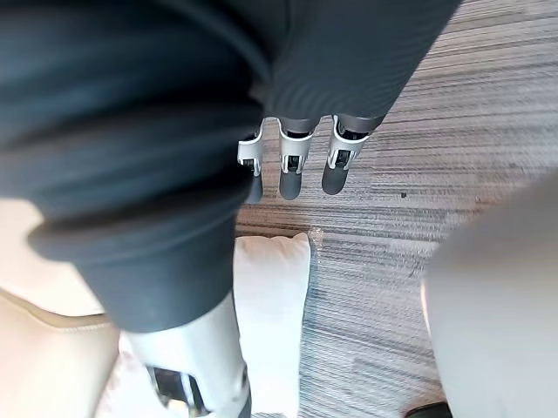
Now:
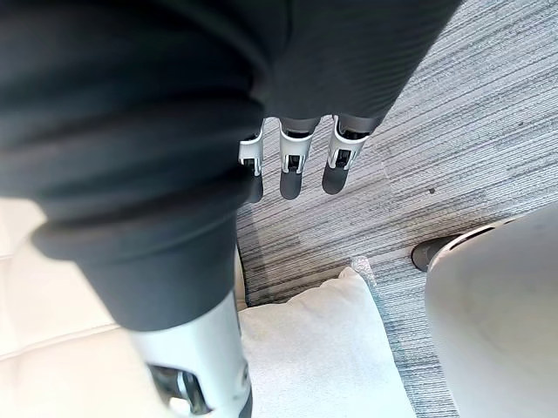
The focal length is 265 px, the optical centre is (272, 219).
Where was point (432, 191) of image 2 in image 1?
[403, 195]
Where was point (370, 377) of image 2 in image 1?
[274, 319]
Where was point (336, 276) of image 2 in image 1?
[291, 236]
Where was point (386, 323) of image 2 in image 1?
[313, 289]
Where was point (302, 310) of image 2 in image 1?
[240, 247]
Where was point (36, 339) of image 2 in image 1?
hidden
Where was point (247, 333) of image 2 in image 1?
hidden
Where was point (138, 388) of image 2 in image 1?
hidden
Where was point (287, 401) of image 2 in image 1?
hidden
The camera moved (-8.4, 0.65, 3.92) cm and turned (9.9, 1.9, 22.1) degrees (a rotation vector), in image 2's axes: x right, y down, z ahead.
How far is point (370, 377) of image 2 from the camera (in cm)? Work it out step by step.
In image 1: (274, 319)
Lens distortion: small
With the camera's turn undone = (274, 319) rotated by (-9.9, -1.9, -22.1) degrees = (315, 367)
Shift in x = 315 - 370 = -55 px
Pixels from centre = 315 - 272 = 43 px
Depth = (focal length · move right - pixels from centre · move ahead) / shift = (265 · (-8.4) - 43 · 3.92) / (-55) = (-2226 - 168.56) / (-55) = -2394.56 / (-55) = 43.5 cm
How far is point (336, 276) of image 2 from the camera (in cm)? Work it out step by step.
In image 1: (291, 236)
Lens distortion: small
With the camera's turn undone = (291, 236) rotated by (-9.9, -1.9, -22.1) degrees = (297, 275)
Shift in x = 297 - 336 = -39 px
Pixels from centre = 297 - 272 = 25 px
Depth = (focal length · move right - pixels from centre · move ahead) / shift = (265 · (-8.4) - 25 · 3.92) / (-39) = (-2226 - 98) / (-39) = -2324 / (-39) = 59.6 cm
